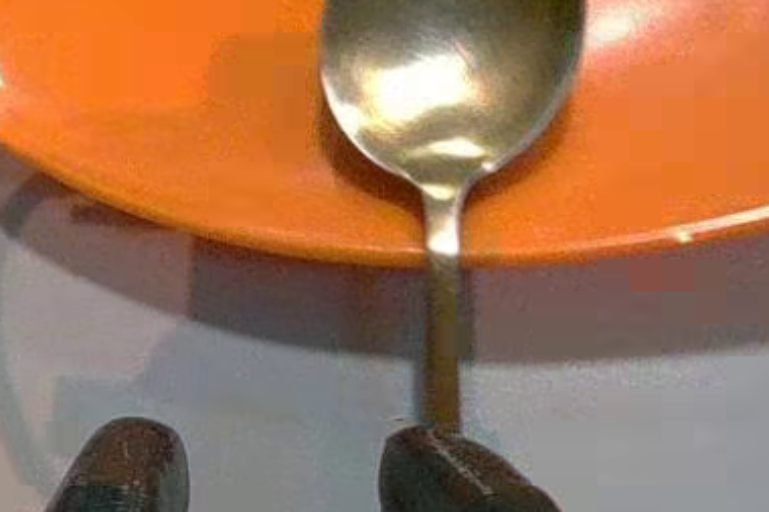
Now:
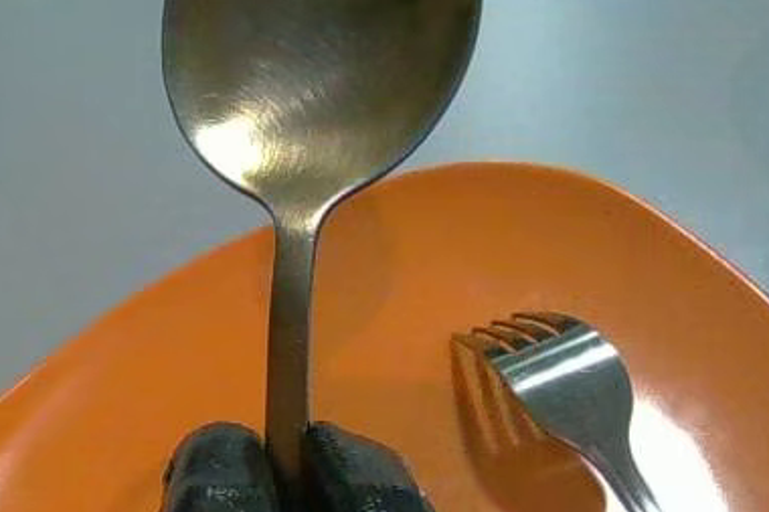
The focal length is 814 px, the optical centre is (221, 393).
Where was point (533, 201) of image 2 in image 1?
out of view
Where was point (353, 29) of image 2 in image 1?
moved
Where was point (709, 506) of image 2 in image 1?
out of view
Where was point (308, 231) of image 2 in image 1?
moved
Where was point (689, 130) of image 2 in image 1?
out of view
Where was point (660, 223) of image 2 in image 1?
out of view
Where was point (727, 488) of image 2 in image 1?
out of view
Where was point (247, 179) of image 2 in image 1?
moved
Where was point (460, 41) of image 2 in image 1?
on the gripper
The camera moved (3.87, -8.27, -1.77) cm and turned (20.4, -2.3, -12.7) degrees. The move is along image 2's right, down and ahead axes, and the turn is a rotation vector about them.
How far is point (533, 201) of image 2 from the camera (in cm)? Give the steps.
Match in image 1: out of view, so can't triangulate
Depth by eye ≈ 22.9 cm
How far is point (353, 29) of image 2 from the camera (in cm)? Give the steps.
Match in image 1: it moved, so can't triangulate
Depth by eye ≈ 11.2 cm
